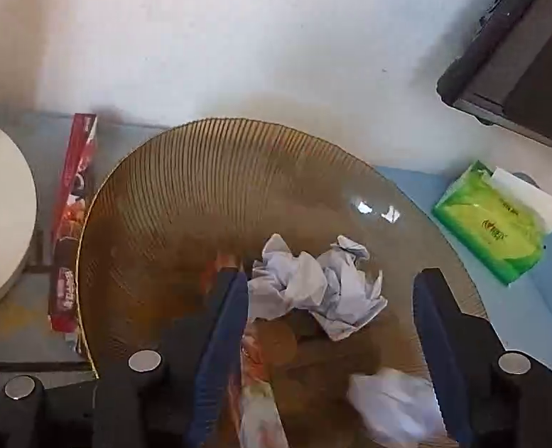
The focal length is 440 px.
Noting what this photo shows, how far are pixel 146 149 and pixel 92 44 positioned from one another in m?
0.102

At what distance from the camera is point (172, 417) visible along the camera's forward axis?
7.3 centimetres

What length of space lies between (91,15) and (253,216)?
0.178 m

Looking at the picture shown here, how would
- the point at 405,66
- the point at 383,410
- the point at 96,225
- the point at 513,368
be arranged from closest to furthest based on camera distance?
the point at 513,368 < the point at 96,225 < the point at 383,410 < the point at 405,66

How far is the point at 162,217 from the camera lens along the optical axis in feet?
0.859

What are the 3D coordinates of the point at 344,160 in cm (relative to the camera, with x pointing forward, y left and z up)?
(32.4, -5.1, 4.7)

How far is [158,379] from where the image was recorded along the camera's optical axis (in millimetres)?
78

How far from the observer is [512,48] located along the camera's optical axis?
241 mm

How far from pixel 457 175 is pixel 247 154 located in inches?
14.89

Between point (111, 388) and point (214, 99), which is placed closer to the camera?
point (111, 388)

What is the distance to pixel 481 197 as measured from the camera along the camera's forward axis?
45.2 centimetres

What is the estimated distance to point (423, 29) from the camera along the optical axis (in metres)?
0.335

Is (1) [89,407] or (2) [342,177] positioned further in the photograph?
(2) [342,177]

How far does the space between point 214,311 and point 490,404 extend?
0.062m

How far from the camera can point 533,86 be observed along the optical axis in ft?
0.924

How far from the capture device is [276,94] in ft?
1.162

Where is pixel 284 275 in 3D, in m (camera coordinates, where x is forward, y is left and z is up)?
(0.262, -0.005, -0.031)

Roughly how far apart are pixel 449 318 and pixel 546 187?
789 millimetres

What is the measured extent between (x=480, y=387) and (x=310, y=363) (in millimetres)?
217

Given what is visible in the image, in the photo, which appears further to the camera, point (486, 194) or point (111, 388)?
point (486, 194)

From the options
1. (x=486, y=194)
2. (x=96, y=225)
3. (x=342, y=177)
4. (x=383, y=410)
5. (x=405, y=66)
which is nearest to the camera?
(x=96, y=225)

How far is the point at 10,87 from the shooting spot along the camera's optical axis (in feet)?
0.867

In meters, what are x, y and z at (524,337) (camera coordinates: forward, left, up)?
(0.419, -0.270, -0.135)
